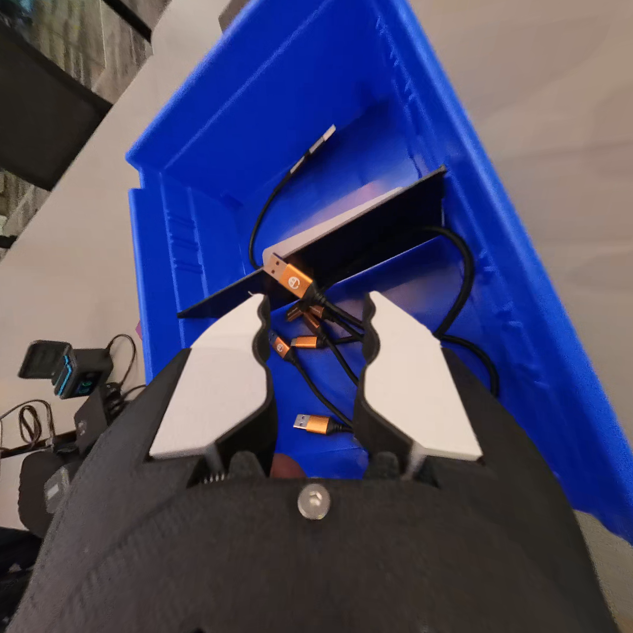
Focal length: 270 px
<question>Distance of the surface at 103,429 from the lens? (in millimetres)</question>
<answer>382 mm</answer>
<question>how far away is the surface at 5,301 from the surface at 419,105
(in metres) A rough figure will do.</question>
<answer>1.17 m</answer>
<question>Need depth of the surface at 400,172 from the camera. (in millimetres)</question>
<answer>205 mm</answer>
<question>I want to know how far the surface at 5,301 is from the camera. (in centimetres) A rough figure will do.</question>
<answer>79 cm</answer>
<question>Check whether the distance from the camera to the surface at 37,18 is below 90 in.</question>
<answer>No</answer>
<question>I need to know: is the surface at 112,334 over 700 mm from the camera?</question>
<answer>No</answer>
